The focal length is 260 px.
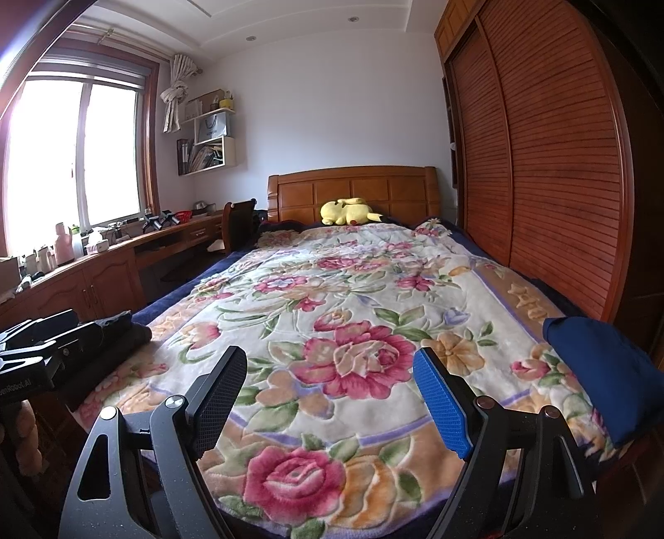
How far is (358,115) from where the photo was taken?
1802 mm

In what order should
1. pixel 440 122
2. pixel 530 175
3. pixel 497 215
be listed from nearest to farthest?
pixel 530 175 → pixel 497 215 → pixel 440 122

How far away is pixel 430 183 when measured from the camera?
187.2 cm

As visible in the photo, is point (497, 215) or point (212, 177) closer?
point (497, 215)

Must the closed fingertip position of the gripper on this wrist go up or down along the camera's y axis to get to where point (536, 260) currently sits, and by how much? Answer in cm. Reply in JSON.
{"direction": "up", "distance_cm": 10.1}

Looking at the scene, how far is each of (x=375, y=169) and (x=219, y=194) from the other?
1427 millimetres

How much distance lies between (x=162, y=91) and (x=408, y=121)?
88.79 inches

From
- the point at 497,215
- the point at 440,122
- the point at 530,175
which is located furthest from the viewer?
the point at 440,122

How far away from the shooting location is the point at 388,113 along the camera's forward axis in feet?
5.79

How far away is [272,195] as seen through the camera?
2036mm

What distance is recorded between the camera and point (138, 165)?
1.57m

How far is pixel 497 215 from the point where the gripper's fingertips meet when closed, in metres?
1.03

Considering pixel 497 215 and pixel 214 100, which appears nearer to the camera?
pixel 497 215

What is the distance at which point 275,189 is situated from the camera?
2.02 m

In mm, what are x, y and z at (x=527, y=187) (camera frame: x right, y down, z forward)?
(634, -299, 597)

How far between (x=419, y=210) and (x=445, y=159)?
0.53 metres

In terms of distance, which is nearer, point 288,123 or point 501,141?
point 501,141

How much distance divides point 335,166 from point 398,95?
861 millimetres

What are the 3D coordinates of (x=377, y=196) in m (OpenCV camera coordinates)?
(0.378, -0.670, 1.944)

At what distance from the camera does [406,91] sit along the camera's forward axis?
166.5cm

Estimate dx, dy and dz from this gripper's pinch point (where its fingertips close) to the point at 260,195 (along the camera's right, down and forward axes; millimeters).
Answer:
(-609, -792, 1997)

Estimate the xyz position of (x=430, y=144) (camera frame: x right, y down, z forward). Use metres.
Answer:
(0.848, -1.142, 1.815)

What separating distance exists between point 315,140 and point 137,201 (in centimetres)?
162.7

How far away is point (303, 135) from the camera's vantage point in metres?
1.91

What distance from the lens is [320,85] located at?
5.687 ft

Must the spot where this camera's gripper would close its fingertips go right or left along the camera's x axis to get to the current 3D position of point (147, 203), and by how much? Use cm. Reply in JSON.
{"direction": "left", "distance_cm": 160.7}

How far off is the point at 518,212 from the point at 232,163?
7.216ft
